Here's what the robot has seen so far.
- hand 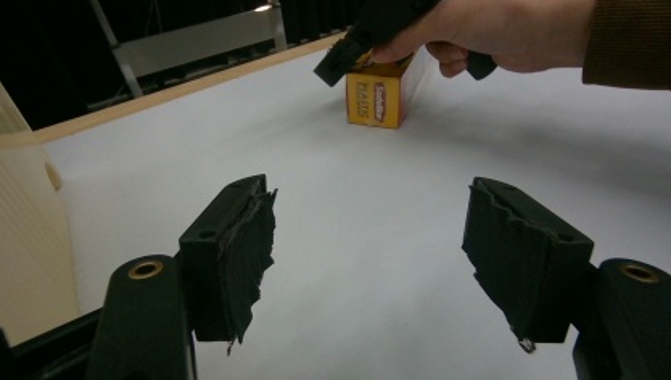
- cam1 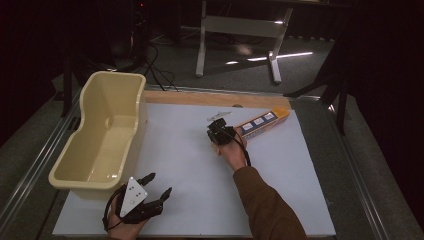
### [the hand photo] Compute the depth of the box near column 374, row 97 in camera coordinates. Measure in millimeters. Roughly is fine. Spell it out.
Three hundred twenty-seven millimetres.

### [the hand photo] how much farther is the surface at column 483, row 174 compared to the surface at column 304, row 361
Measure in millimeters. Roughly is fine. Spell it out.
One hundred one millimetres.

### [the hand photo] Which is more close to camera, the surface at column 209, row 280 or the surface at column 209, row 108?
The surface at column 209, row 280.

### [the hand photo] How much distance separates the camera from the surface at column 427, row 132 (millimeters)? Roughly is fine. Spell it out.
Three hundred thirty-one millimetres.

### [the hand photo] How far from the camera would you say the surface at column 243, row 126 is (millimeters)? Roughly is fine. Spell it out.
Three hundred sixty-nine millimetres.

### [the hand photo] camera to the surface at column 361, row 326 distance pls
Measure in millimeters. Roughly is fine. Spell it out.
One hundred ninety millimetres.

